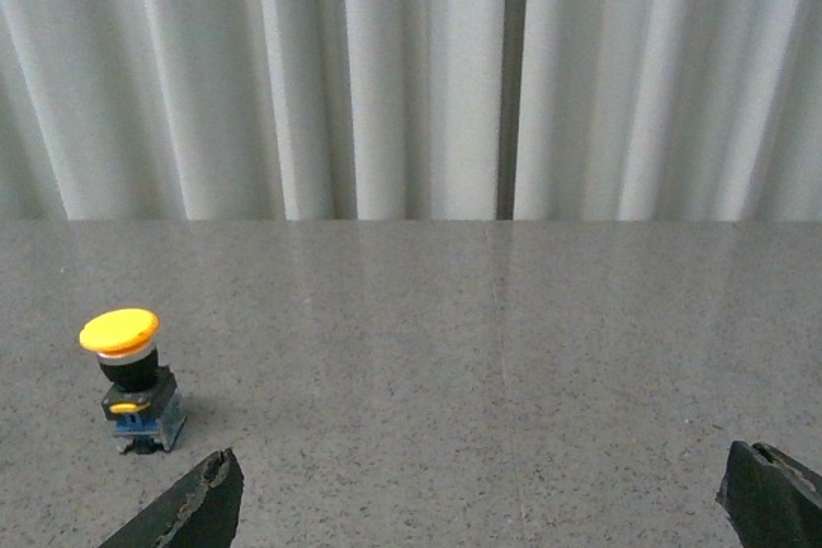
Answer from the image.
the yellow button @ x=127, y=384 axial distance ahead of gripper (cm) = 19.0
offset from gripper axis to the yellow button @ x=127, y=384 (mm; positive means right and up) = [-166, -118]
